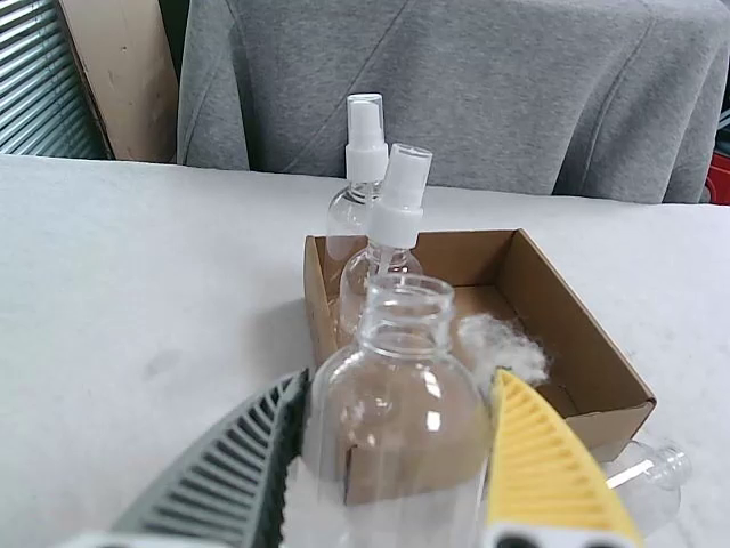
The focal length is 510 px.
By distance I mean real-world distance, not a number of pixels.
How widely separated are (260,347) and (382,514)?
22.4cm

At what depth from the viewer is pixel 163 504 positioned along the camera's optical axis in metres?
0.08

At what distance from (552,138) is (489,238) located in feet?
0.57

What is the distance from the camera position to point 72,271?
35.8 centimetres

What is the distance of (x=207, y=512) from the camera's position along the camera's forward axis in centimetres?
8.3

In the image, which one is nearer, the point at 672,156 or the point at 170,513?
the point at 170,513

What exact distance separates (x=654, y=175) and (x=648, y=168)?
1.0cm

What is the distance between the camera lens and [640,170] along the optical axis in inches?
20.05

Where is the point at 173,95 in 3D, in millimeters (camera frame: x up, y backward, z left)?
(530, -1524, 570)

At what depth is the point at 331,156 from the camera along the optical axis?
50.3 centimetres

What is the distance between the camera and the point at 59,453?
0.836ft

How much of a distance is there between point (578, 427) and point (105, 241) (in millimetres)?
344

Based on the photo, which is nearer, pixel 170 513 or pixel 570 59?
pixel 170 513

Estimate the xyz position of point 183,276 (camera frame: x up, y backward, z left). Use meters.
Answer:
(-0.001, -0.367, 0.131)

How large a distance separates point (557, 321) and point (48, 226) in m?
0.38

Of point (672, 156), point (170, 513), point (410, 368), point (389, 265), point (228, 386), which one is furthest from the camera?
point (672, 156)

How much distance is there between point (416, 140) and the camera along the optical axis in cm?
46.7

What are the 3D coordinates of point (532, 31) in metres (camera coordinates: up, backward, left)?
(0.195, -0.414, -0.133)

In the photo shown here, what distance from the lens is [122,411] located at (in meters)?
0.28

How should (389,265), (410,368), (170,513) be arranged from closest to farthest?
(170,513) → (410,368) → (389,265)

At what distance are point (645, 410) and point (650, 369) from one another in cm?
11.7

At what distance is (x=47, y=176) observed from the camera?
451mm

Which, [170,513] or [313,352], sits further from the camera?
[313,352]
